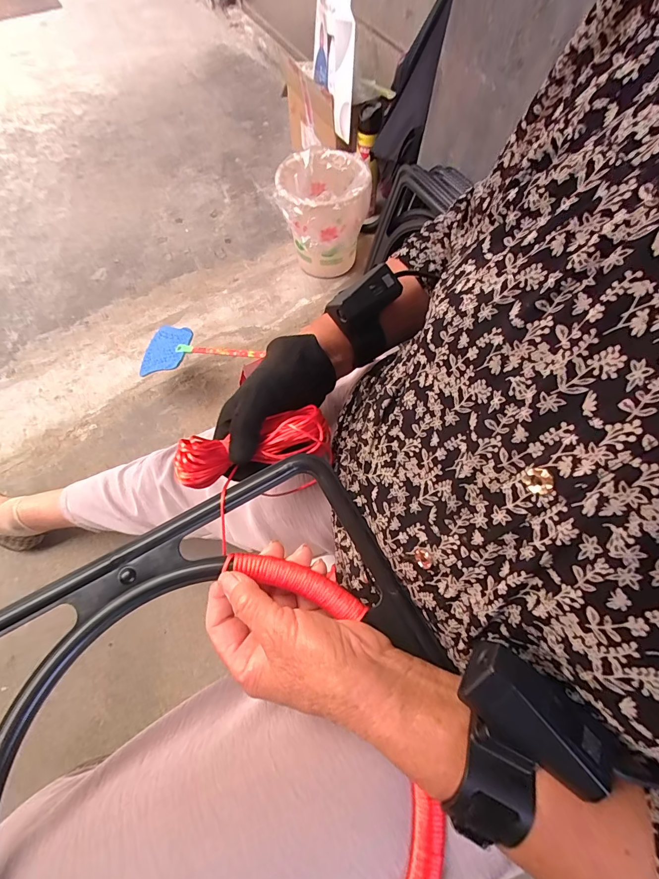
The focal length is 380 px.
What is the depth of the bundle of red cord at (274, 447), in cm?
31.3
